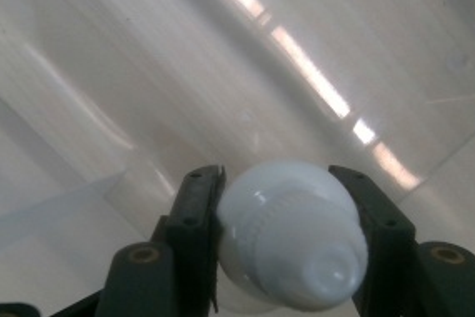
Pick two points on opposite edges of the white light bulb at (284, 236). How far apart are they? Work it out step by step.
Real size ≈ 3.0 cm
Opposite edges: (222, 236), (364, 236)
Size in pixels = 364 − 222 = 142 px
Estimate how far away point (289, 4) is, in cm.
14.8
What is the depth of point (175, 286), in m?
0.066
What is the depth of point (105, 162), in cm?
15.8
